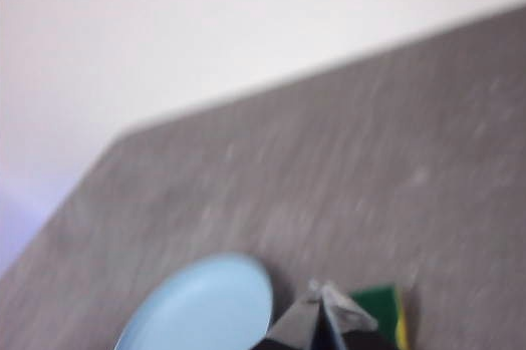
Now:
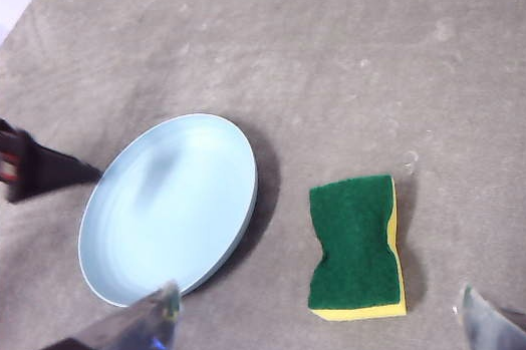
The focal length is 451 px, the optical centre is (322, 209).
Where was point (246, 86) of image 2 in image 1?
[260, 235]
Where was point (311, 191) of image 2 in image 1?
hidden
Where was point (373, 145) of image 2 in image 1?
[376, 269]
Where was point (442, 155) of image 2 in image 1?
[436, 270]
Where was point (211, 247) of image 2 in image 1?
out of view
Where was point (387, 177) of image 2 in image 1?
[391, 288]
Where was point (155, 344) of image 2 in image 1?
on the gripper
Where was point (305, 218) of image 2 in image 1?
hidden
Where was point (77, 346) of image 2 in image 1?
on the gripper
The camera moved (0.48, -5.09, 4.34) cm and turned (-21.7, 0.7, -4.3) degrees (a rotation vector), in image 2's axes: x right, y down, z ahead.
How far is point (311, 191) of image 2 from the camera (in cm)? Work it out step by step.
Same point in image 1: hidden, so can't triangulate
Depth by eye ~ 35.8 cm
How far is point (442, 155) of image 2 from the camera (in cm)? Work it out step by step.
Same point in image 1: (436, 270)
Lens distortion: small
Corrected for the turn = (436, 270) rotated by (21.7, -0.7, 4.3) degrees = (434, 105)
Disparity in y = 105 - 155 = -50 px
Pixels from centre = 105 - 209 = -104 px
Depth = (focal length * move down - pixels from centre * move ahead) / disparity = (451 * (-5.09) - (-104) * 4.34) / (-50) = (-2295.59 - (-451.36)) / (-50) = -1844.23 / (-50) = 36.9 cm
